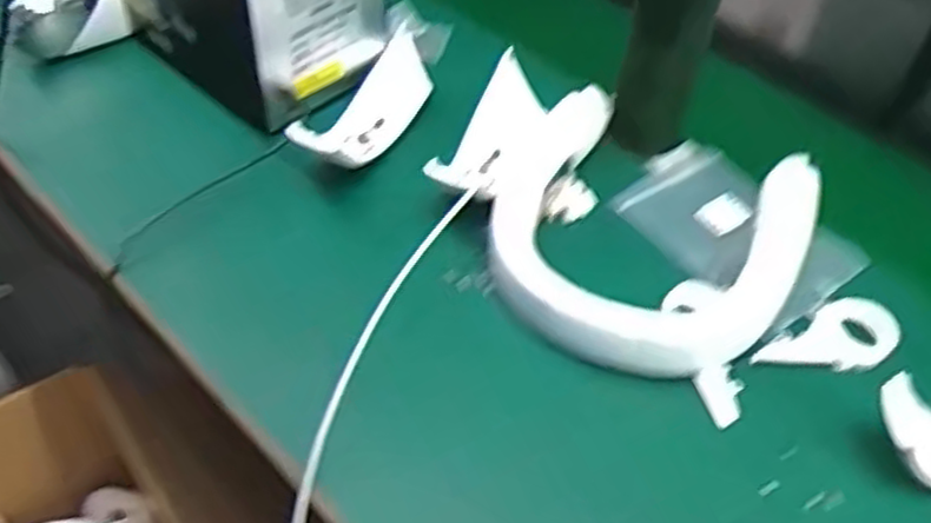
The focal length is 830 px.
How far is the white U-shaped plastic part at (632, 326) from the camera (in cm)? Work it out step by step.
Edges: (494, 197), (791, 292)
Actual span ~ 20.4 cm
Apparent span = sqrt((791 - 494)**2 + (292 - 197)**2) = 312 px
Distance = focal length * actual span / apparent span = 830 * 20.4 / 312 = 54.3 cm
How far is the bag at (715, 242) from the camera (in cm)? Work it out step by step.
Edges: (653, 159), (822, 304)
Actual span ~ 15.7 cm
Apparent span = sqrt((822 - 653)**2 + (304 - 159)**2) = 223 px
Distance = focal length * actual span / apparent span = 830 * 15.7 / 223 = 58.4 cm
